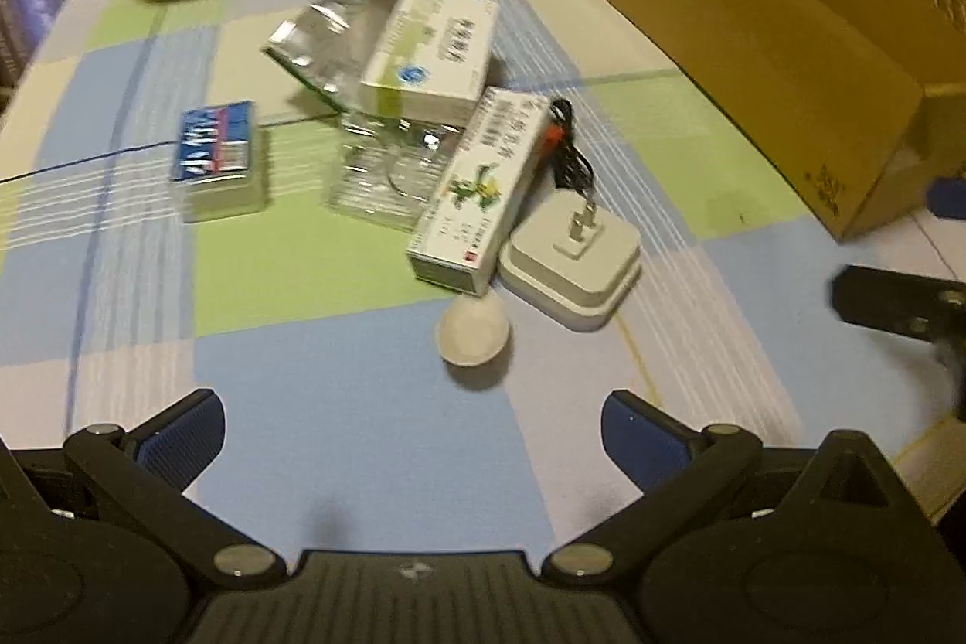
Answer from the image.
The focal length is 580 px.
Which way the white charger plug moves to reach the cardboard box at (831, 61), left or right in the image: right.
The way the cardboard box at (831, 61) must go, vertically in the frame, to land at the white charger plug is down.
